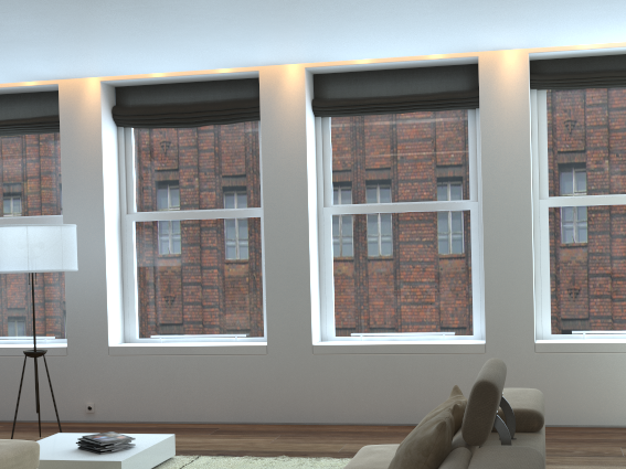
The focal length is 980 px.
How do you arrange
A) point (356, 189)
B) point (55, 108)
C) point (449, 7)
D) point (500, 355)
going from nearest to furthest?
point (449, 7) < point (500, 355) < point (356, 189) < point (55, 108)

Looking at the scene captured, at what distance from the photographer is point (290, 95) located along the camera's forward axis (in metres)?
8.28

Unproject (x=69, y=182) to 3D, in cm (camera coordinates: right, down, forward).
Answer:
(-215, -45, 875)

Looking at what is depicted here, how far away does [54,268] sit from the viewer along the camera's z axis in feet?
24.9

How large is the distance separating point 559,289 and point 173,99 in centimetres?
376

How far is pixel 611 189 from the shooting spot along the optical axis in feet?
26.3

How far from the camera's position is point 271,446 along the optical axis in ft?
24.1

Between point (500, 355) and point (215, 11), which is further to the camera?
point (500, 355)

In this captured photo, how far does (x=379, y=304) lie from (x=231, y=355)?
1.35 meters

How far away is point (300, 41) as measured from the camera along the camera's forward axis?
7218 millimetres

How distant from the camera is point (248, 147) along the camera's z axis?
875cm

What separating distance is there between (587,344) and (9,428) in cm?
495

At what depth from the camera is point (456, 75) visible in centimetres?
825

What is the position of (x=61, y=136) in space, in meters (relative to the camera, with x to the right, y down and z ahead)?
(-2.22, -0.86, 8.77)

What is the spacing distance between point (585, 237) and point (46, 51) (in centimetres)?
449

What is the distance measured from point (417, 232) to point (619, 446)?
2.49 metres

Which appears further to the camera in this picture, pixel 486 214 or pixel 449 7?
pixel 486 214

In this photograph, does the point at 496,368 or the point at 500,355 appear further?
the point at 500,355

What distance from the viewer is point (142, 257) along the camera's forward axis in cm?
894

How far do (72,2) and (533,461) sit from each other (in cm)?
408

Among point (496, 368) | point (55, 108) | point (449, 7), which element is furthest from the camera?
point (55, 108)

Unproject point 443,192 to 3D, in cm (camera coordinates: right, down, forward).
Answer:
(111, -36, 835)

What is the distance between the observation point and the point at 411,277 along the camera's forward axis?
27.4 feet
